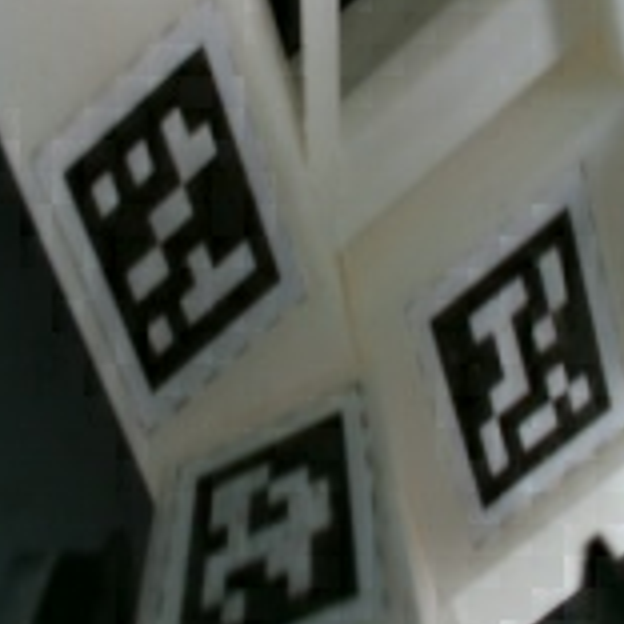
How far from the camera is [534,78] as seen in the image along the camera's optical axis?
8.6 centimetres

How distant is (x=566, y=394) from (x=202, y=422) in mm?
51

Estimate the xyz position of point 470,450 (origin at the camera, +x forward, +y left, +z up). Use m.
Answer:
(0.090, -0.022, -0.011)

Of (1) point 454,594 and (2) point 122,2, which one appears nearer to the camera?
(2) point 122,2

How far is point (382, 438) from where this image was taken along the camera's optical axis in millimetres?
77

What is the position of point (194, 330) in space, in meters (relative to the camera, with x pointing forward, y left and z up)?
(0.082, 0.015, -0.001)

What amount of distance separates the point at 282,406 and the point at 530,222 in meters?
0.036

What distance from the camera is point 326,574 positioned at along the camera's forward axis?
6.7 cm

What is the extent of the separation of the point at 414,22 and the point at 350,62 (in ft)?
0.034

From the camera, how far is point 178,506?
79 mm

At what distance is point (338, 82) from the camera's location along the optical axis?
0.279ft

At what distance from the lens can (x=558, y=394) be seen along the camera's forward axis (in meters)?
0.089

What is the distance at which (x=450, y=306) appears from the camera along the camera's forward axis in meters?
0.085

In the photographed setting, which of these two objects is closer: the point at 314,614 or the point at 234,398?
the point at 314,614

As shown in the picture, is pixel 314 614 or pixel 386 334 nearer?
pixel 314 614

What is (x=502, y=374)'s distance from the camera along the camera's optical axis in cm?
8.8

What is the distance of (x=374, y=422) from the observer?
79 mm

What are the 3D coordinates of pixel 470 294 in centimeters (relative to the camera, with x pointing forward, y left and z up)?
(8.4, -2.1, 0.1)

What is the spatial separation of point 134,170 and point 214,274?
12 millimetres

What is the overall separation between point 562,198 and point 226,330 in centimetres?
4.5
